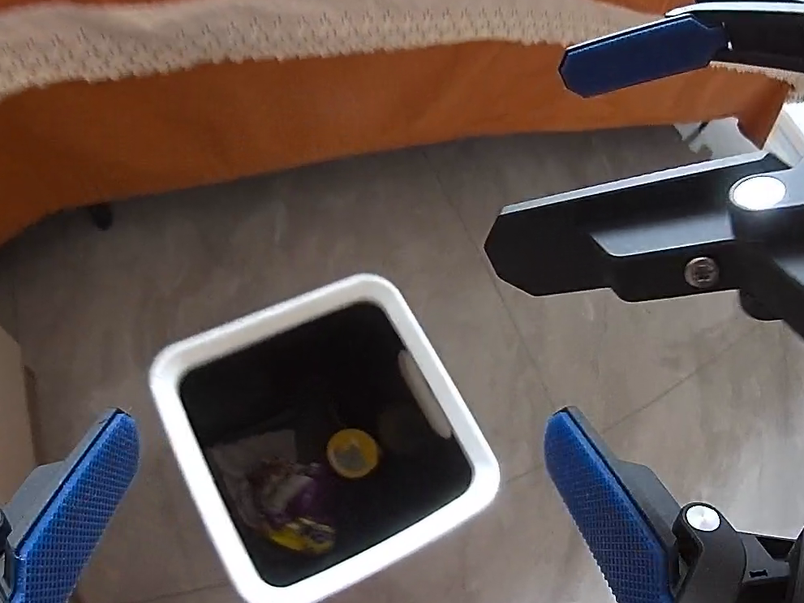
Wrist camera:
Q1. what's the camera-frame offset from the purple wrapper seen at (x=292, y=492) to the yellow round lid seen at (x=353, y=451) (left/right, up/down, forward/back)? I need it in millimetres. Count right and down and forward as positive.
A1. [66, -34, 38]

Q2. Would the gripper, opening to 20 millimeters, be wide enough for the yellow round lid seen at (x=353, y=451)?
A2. no

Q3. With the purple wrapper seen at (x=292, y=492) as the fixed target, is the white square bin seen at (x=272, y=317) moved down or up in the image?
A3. down

